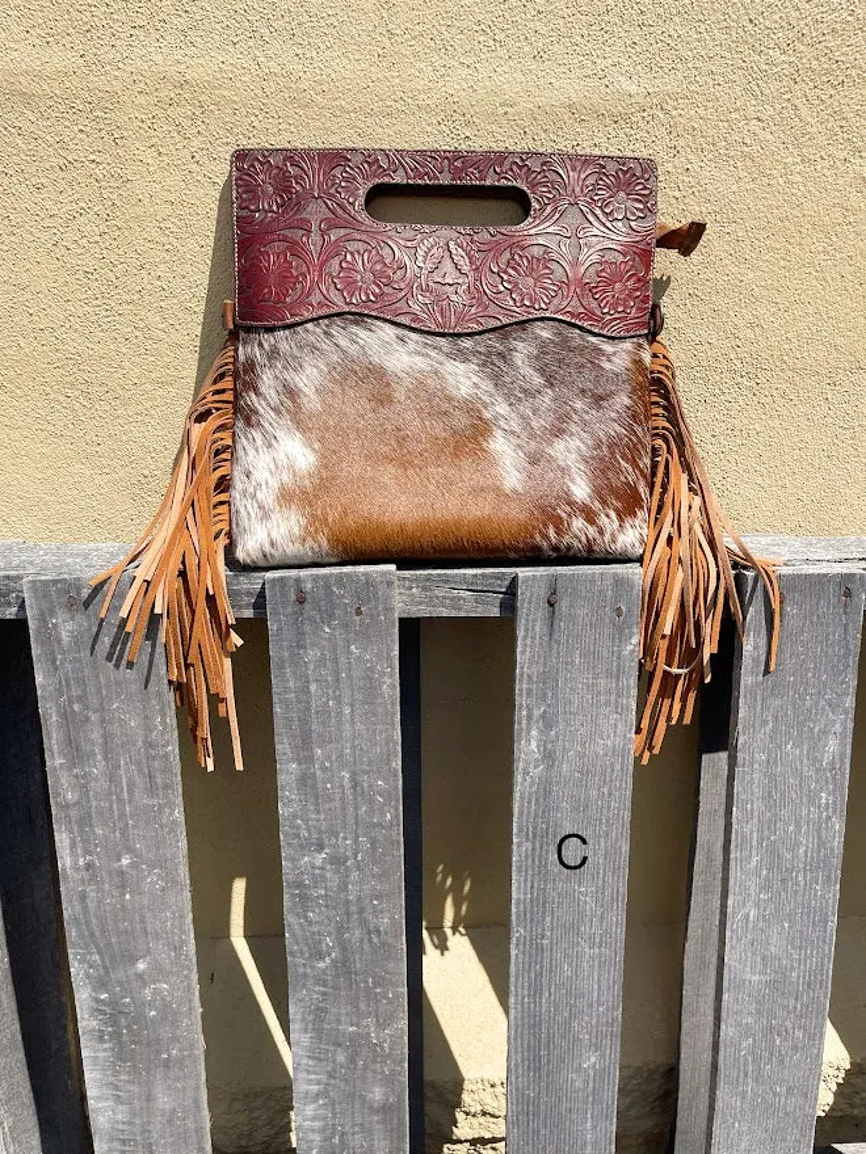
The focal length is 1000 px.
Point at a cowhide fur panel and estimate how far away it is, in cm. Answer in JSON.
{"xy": [440, 442], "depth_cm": 68.2}
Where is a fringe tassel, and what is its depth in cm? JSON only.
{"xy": [189, 565], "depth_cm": 64.6}
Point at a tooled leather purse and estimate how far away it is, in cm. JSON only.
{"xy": [441, 407], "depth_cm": 69.2}
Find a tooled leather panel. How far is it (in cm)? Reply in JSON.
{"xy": [445, 264], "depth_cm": 71.5}
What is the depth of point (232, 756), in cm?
92.8
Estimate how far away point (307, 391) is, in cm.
69.2
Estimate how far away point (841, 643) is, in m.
0.672
